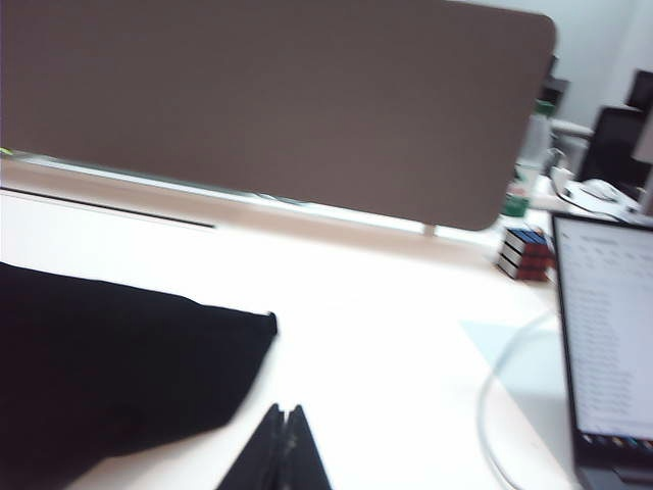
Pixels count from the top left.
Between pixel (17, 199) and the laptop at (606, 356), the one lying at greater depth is pixel (17, 199).
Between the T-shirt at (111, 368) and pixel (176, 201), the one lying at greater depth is pixel (176, 201).
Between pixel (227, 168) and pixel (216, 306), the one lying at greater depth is pixel (227, 168).
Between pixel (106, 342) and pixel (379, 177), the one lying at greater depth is pixel (379, 177).
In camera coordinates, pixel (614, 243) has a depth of 15.9 in.
